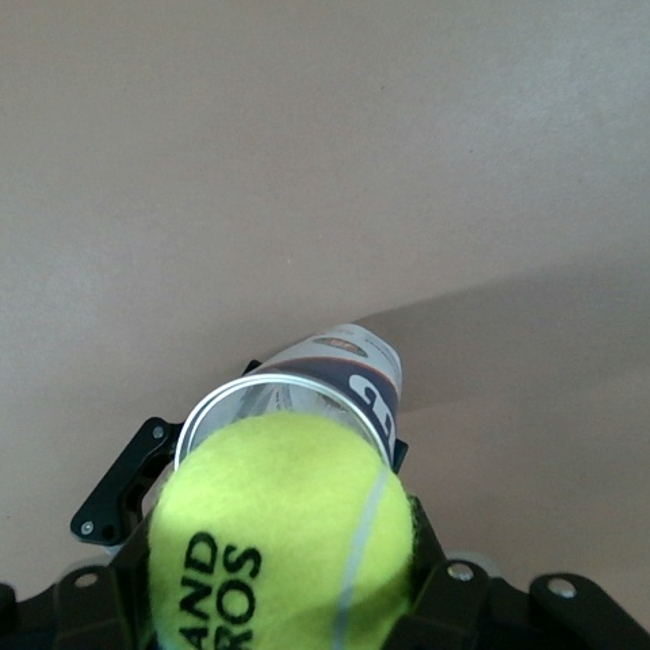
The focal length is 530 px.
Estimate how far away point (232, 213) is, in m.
0.366
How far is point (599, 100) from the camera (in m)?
0.319
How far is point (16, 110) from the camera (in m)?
0.377
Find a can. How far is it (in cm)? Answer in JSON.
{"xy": [339, 375], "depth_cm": 19.2}
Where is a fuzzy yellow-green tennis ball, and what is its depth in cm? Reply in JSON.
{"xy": [282, 531], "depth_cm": 10.7}
